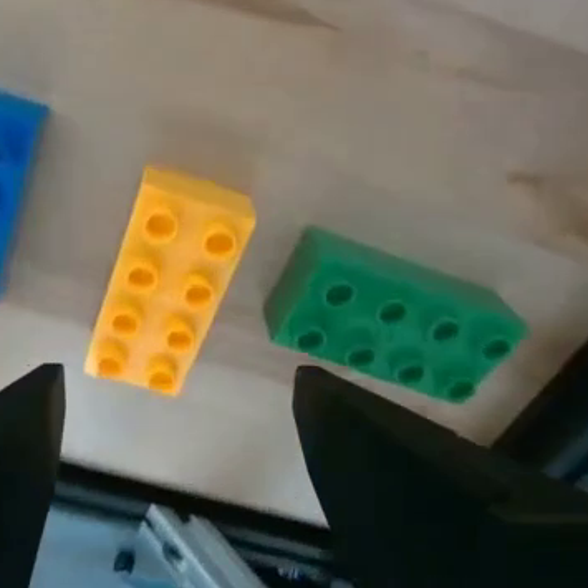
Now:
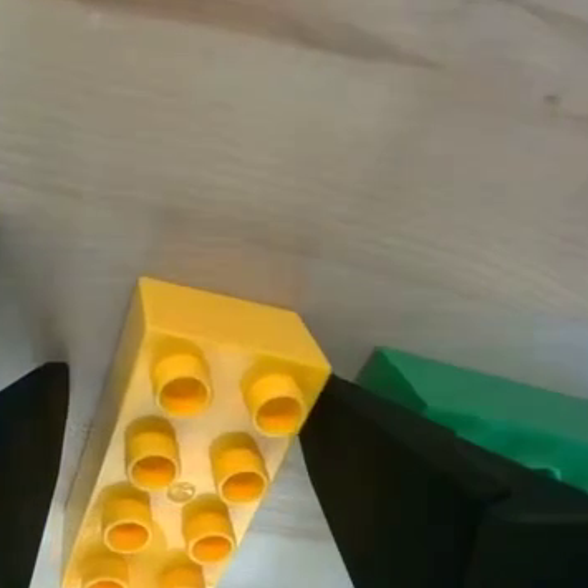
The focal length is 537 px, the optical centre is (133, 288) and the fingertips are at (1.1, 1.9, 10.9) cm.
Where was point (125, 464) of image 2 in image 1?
[121, 276]
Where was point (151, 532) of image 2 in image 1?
[138, 323]
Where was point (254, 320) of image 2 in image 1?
[217, 193]
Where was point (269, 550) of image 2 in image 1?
[212, 376]
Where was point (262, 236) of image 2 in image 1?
[227, 139]
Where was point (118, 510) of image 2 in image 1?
[119, 306]
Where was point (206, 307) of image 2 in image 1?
[186, 183]
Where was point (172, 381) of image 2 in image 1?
[151, 217]
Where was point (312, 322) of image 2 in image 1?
[258, 202]
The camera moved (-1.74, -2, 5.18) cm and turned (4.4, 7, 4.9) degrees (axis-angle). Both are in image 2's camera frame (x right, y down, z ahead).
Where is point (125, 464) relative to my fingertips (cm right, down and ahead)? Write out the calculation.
Match in image 1: (121, 276)
Lens distortion: small
Corrected for the turn = (121, 276) rotated by (-4.4, -7, -4.9) degrees = (56, 321)
Disparity in y = 321 − 464 = -143 px
Pixels from centre = 321 − 288 = 33 px
Depth = (focal length × move down − pixels from centre × move ahead) ÷ disparity = (537 × (-2) − 33 × 5.18) ÷ (-143) = (-1074 − 170.94) ÷ (-143) = -1244.94 ÷ (-143) = 8.7 cm
Right of the camera = (x − centre x) × depth ÷ focal length = (125 − 133) × 8.7 ÷ 537 = -0.1 cm
Down from the camera = (y − centre y) × depth ÷ focal length = (464 − 288) × 8.7 ÷ 537 = 2.9 cm
Offset = (right, down, depth) − fingertips = (-0.1, 2.9, 8.7) − (1.1, 1.9, 10.9) = (-1.2, 1.0, -2.2) cm
Would the fingertips close on that exact spot? yes
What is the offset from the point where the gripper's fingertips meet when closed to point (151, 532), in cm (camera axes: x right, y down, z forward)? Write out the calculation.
Match in image 1: (138, 323)
Lens distortion: small
Corrected for the turn = (138, 323) rotated by (-4.4, -7, -4.9) degrees = (77, 367)
Disparity in y = 367 − 532 = -165 px
Pixels from centre = 367 − 288 = 79 px
Depth = (focal length × move down − pixels from centre × move ahead) ÷ disparity = (537 × (-2) − 79 × 5.18) ÷ (-165) = (-1074 − 409.22) ÷ (-165) = -1483.22 ÷ (-165) = 9.0 cm
Right of the camera = (x − centre x) × depth ÷ focal length = (151 − 133) × 9.0 ÷ 537 = 0.3 cm
Down from the camera = (y − centre y) × depth ÷ focal length = (532 − 288) × 9.0 ÷ 537 = 4.1 cm
Offset = (right, down, depth) − fingertips = (0.3, 4.1, 9.0) − (1.1, 1.9, 10.9) = (-0.8, 2.2, -1.9) cm
Would the fingertips close on that exact spot? maybe
